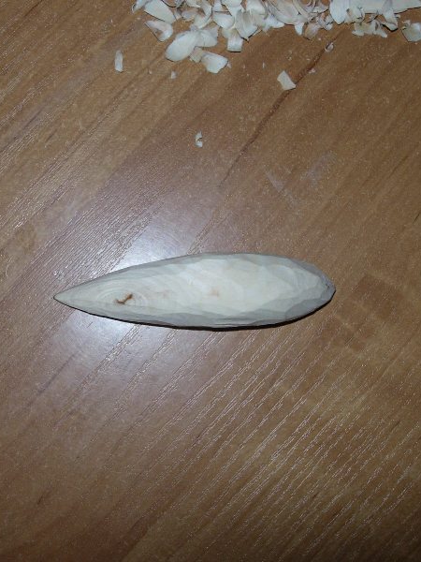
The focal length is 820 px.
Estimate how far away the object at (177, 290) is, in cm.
35.0
